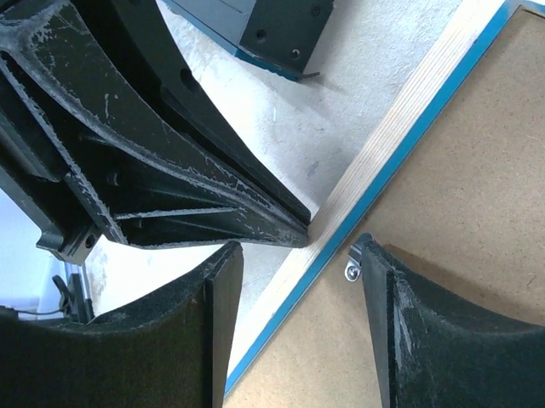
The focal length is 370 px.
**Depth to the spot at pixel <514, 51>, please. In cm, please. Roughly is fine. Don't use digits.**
Eleven centimetres.

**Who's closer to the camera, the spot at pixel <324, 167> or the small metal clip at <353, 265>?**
The small metal clip at <353, 265>.

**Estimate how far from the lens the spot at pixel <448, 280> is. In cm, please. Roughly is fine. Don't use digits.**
Twelve centimetres.

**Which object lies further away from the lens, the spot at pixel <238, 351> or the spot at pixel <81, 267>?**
The spot at pixel <81, 267>.

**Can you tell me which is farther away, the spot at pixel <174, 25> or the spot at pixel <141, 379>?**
The spot at pixel <174, 25>.

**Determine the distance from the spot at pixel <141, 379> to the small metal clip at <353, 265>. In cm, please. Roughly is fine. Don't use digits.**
Eleven centimetres.

